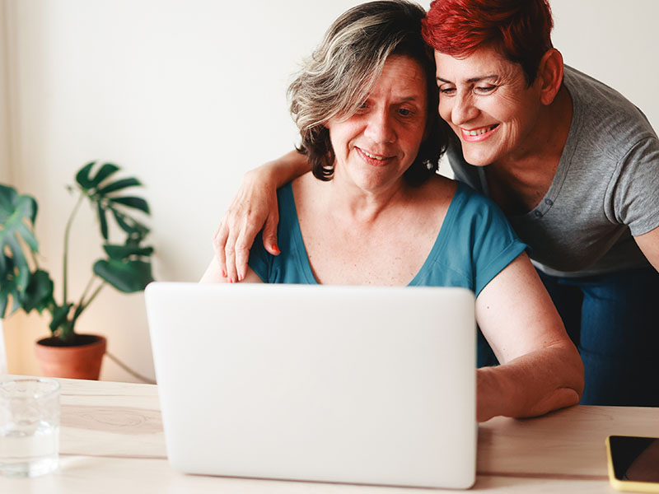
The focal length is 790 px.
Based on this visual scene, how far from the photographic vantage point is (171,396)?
898 mm

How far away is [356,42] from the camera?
1395 millimetres

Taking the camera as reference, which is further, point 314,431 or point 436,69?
point 436,69

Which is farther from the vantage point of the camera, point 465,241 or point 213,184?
point 213,184

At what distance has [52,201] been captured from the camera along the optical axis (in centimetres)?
332

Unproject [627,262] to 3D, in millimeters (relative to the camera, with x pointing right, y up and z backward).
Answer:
(684, -35, -1856)

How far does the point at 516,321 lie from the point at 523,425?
0.26m

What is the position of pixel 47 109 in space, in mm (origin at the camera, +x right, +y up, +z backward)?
(-1190, 579, -3256)

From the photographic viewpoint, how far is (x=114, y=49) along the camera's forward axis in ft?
10.4

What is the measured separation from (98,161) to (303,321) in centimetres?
263

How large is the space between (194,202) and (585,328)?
1.78m

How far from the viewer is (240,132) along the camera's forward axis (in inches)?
124

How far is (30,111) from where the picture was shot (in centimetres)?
326

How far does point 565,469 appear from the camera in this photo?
95 cm

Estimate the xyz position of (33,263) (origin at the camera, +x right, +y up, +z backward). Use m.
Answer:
(-1.31, -0.07, -3.42)

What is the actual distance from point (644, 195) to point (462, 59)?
413mm

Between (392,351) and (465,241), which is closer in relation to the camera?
(392,351)

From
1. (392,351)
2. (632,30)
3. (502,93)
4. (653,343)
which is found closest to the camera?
(392,351)

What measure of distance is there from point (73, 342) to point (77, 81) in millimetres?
1080

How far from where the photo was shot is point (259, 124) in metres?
3.14

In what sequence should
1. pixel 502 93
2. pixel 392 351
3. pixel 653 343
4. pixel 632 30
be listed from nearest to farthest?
pixel 392 351 → pixel 502 93 → pixel 653 343 → pixel 632 30

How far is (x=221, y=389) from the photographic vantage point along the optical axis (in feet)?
2.89

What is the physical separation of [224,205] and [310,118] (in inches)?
70.6
